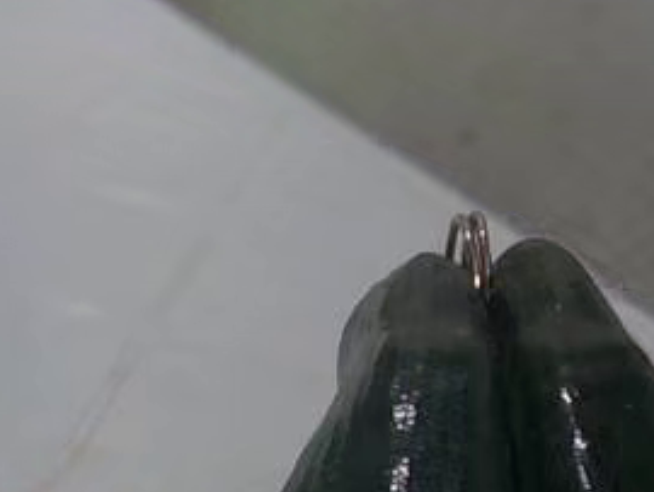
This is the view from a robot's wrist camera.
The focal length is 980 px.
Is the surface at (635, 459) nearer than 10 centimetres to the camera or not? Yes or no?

yes

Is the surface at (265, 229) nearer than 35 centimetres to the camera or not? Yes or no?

no

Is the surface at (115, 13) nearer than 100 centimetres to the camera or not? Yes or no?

yes

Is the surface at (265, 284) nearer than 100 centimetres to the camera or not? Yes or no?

yes

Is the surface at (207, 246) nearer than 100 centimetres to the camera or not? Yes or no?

yes

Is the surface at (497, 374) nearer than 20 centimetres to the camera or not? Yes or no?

yes

